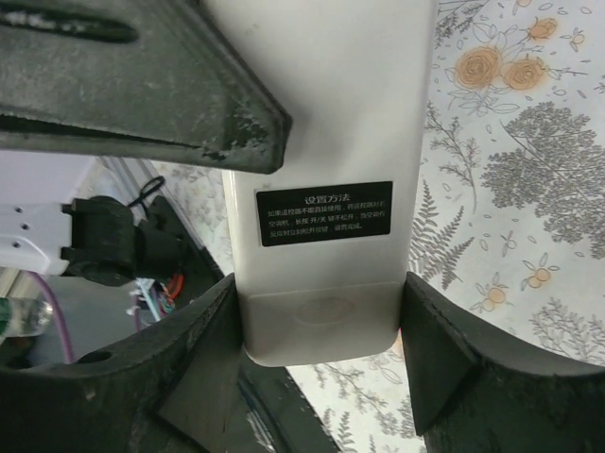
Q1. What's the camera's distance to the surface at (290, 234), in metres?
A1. 0.114 m.

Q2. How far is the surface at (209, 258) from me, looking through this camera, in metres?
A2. 0.515 m.

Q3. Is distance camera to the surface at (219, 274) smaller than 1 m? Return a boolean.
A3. True

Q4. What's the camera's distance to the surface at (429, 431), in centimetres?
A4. 10.1 cm.

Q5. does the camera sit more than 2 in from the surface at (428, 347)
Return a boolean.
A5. True

